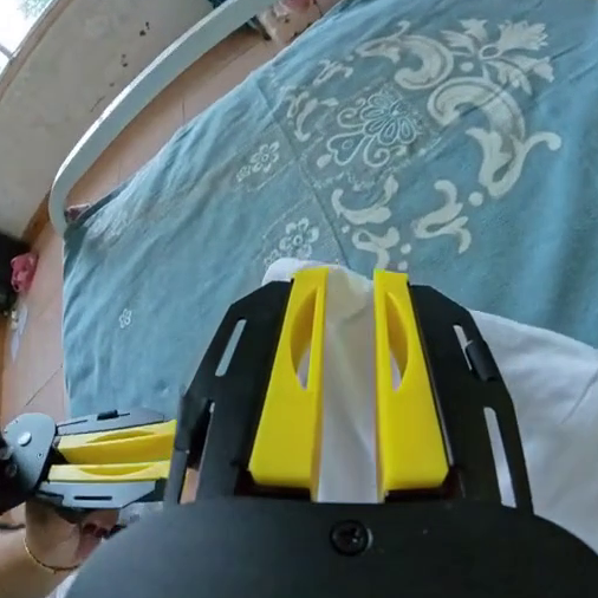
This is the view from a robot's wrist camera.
Q1. Compared with the surface at (582, 105), is the surface at (138, 141) farther from the camera? Yes or no?
A1. yes

Q2. Quick check: how far is the surface at (480, 17) from the surface at (138, 141)? Use centimetres.
A2. 235.3 cm

Q3. how far apart the surface at (153, 372) and the surface at (307, 127)
Use centimetres.
A3. 29.5 cm

Q4. Please identify which of the surface at (532, 530) and the surface at (153, 372) is nearest the camera.
A4. the surface at (532, 530)

